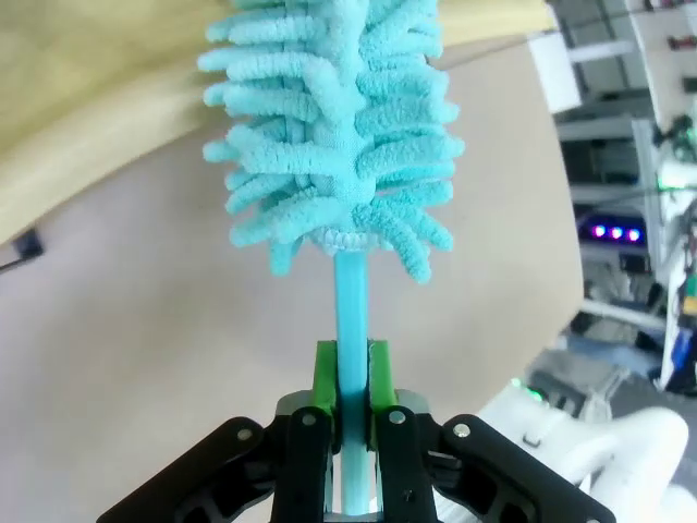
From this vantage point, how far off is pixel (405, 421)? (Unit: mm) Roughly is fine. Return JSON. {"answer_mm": 102}
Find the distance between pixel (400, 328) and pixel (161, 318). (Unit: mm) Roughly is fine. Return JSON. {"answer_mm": 234}
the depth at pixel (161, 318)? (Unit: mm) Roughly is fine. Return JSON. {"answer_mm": 291}
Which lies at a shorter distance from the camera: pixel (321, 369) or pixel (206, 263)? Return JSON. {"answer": "pixel (321, 369)"}
